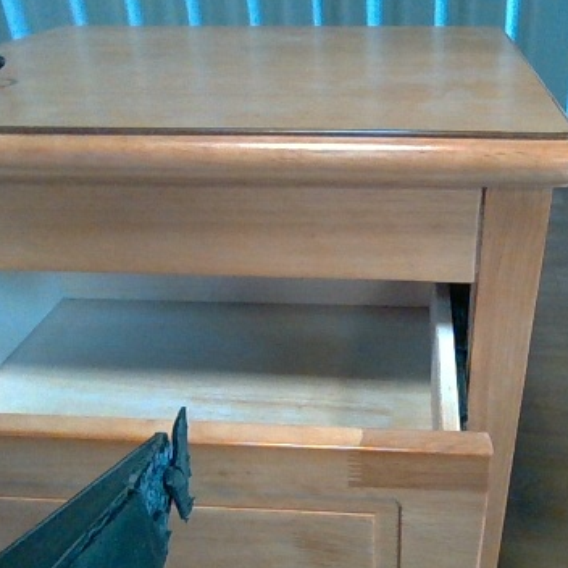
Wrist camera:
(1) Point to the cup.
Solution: Not found.
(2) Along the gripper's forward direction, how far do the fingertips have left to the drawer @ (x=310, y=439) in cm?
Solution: Approx. 13.3 centimetres.
